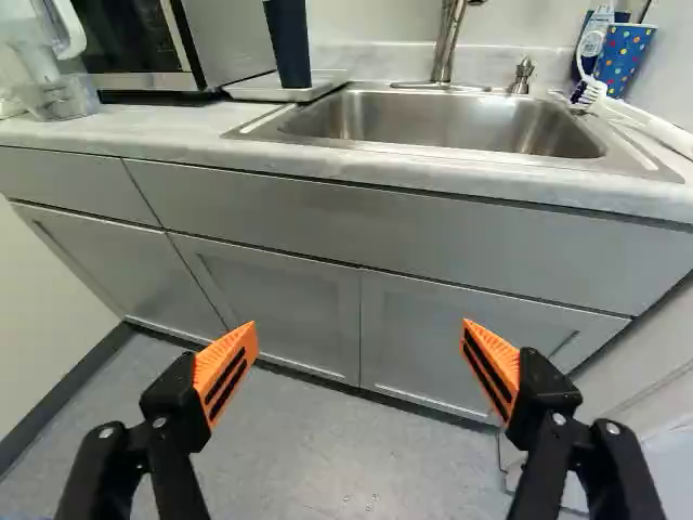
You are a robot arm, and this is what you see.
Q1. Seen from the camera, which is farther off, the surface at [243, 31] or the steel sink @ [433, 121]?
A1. the steel sink @ [433, 121]

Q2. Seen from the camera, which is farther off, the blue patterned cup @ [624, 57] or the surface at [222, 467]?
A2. the surface at [222, 467]

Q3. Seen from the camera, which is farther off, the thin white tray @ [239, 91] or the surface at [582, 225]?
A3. the thin white tray @ [239, 91]

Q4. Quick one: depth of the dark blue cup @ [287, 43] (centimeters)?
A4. 51.2 cm

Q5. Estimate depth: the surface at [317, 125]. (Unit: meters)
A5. 0.550 m

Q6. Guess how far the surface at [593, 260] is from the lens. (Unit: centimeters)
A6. 34.9 cm

